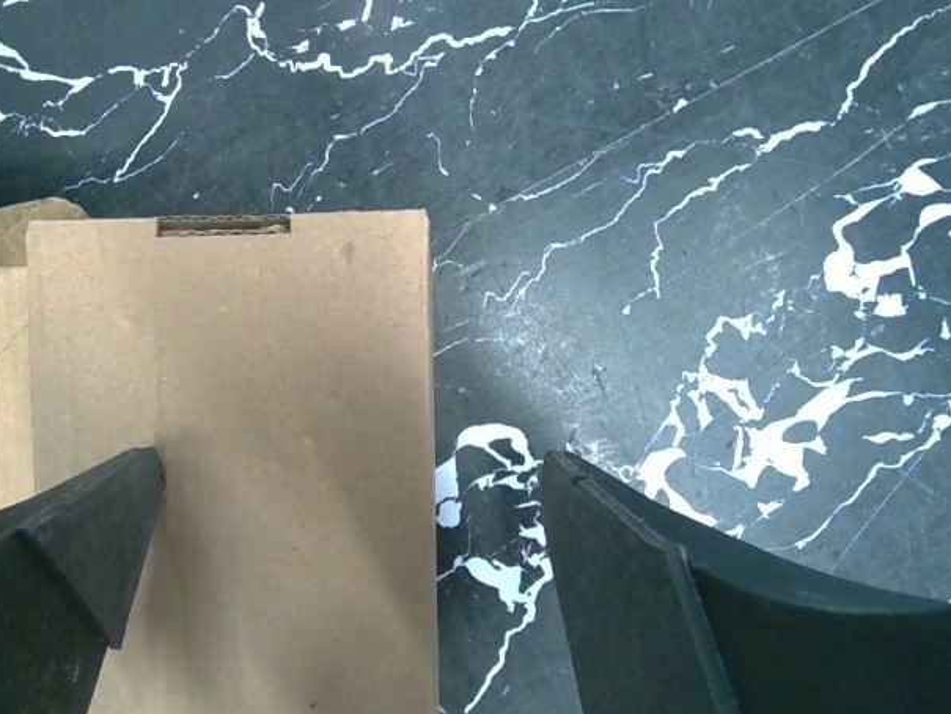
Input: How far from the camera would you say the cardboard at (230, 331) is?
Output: 0.150 meters.
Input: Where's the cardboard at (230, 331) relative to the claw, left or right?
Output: Left.
